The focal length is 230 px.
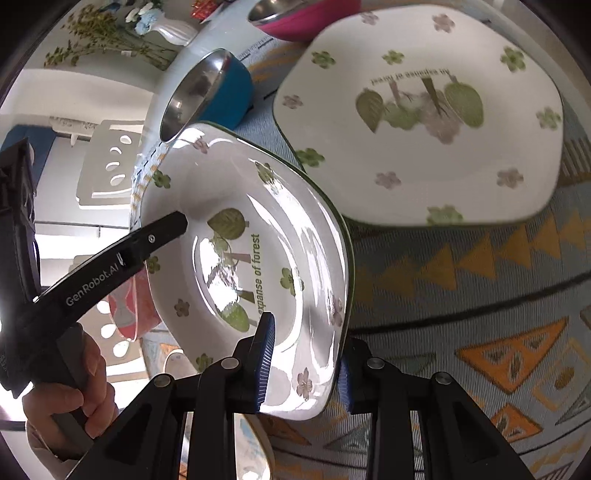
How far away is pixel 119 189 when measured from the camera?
0.534 m

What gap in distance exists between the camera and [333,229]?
0.302 feet

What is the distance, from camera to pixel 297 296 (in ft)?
0.441

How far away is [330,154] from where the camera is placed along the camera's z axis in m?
0.143

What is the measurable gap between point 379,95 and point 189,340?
0.808 feet

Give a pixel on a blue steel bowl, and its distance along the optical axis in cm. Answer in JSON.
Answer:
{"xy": [225, 92], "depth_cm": 16.5}

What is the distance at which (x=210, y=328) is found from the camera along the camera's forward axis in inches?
6.89

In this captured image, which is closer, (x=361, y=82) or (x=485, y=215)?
(x=485, y=215)

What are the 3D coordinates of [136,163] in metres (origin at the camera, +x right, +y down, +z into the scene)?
(-0.434, -0.264, 0.458)

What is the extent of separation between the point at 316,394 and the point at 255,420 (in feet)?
0.366

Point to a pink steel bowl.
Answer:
(306, 18)

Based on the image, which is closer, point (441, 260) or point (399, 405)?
point (399, 405)

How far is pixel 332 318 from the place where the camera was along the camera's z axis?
100 millimetres

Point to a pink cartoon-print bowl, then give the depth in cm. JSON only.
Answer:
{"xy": [136, 314], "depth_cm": 23.5}

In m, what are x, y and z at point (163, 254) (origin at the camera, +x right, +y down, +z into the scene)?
(-0.119, -0.006, 0.176)

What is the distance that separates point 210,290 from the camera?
17.6 cm

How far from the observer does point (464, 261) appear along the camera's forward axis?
10.3 centimetres

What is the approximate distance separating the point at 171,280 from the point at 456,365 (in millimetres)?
226

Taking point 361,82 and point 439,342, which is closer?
point 439,342
